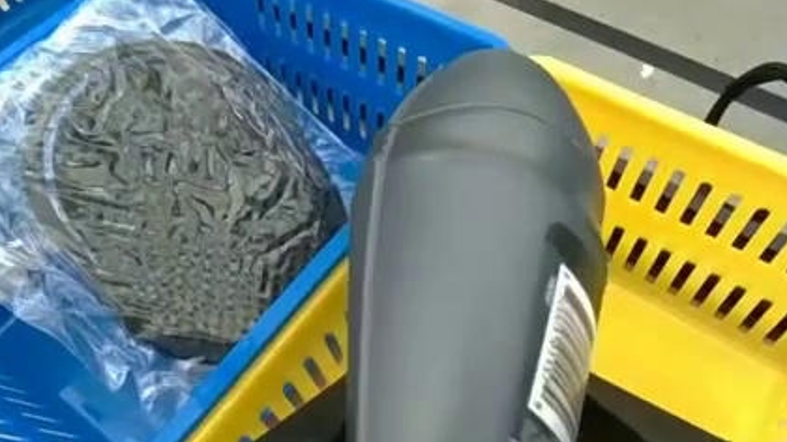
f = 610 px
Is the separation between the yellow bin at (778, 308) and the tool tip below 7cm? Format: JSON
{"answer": false}

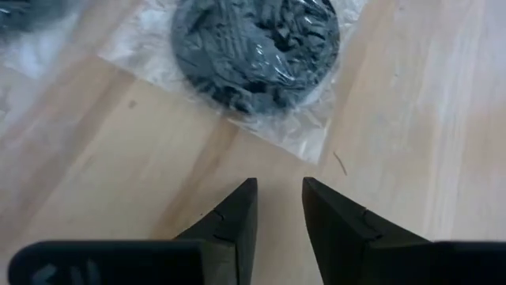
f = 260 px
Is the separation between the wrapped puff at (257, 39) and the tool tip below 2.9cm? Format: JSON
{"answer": false}

